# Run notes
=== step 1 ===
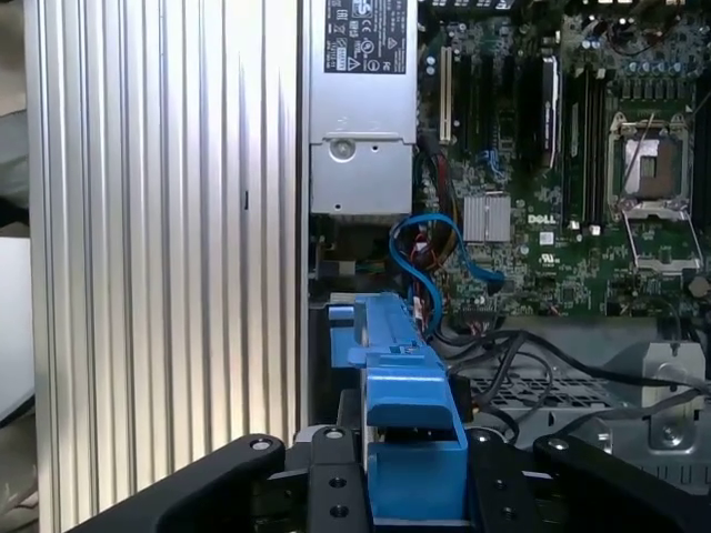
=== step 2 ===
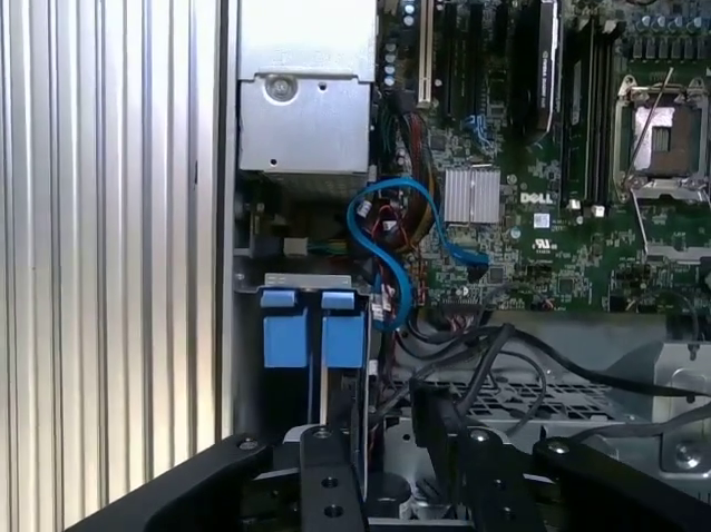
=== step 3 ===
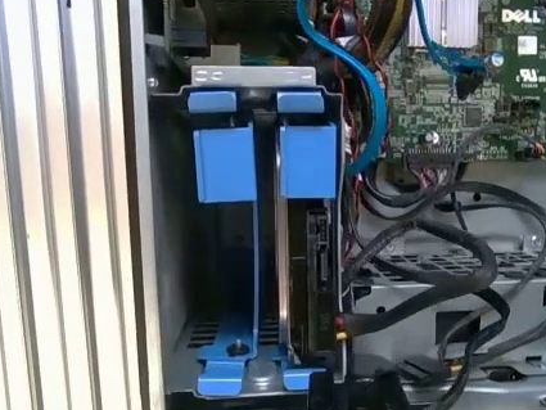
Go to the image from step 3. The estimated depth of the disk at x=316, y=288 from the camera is 192 mm.
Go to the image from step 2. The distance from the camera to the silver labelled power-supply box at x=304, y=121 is 212 mm.
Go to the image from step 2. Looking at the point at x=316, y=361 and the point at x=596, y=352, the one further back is the point at x=596, y=352.
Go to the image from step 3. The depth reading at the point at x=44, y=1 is 333 mm.
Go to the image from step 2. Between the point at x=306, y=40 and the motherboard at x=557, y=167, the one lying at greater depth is the motherboard at x=557, y=167.
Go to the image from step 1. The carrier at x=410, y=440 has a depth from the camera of 103 mm.
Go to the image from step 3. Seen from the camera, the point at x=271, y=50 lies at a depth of 312 mm.
